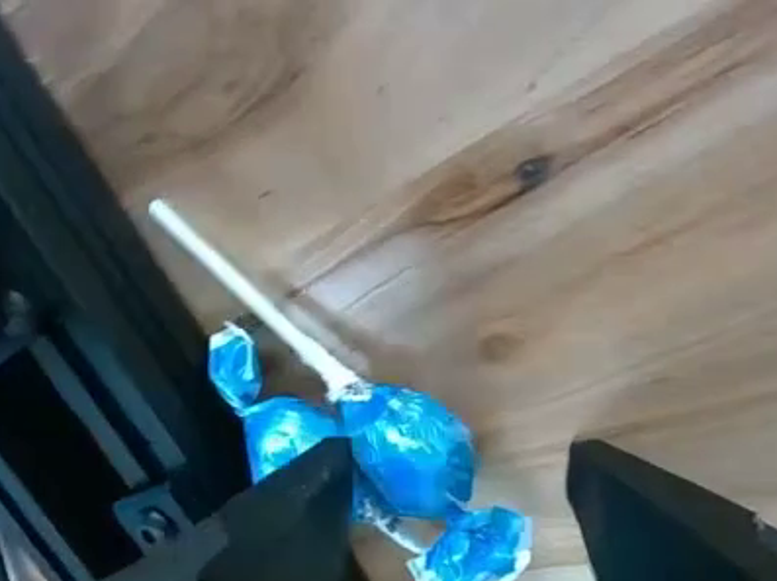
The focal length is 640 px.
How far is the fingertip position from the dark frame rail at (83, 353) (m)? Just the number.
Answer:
0.074
